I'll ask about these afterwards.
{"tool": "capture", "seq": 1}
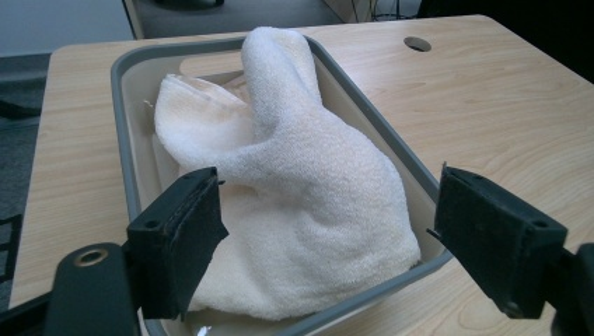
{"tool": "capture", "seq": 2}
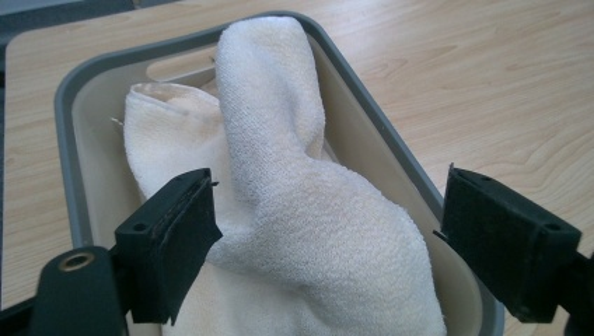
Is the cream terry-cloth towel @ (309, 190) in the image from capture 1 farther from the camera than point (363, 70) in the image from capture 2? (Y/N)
N
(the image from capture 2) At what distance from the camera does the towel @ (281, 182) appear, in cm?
13.4 centimeters
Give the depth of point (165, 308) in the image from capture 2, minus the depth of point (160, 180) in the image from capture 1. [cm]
-22.2 centimeters
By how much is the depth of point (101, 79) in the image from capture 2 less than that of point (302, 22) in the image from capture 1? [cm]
151.8 centimeters
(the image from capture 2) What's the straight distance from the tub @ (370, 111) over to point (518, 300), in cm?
15.7 centimeters
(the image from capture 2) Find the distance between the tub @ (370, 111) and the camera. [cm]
20.9 centimeters
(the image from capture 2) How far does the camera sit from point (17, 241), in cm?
24.1 centimeters
